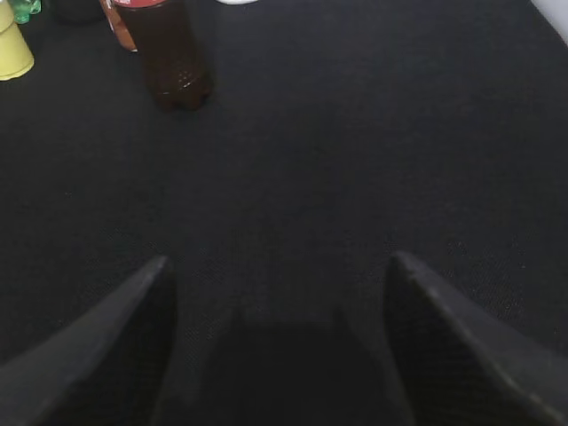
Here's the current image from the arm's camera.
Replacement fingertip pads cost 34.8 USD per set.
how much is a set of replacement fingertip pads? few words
34.8 USD
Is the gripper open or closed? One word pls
Open
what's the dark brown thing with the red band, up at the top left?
a bottle of cola
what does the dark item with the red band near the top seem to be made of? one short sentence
It seems to be made of plastic.
Does pixel (39, 117) appear closer to the camera than pixel (379, 151) in this picture?
No.
How far is pixel (79, 172) located from the cola bottle seen at (173, 53) in millimetres?
Somewhere around 119 mm.
Which is closer: the cola bottle seen at (173, 53), pixel (200, 46)?
the cola bottle seen at (173, 53)
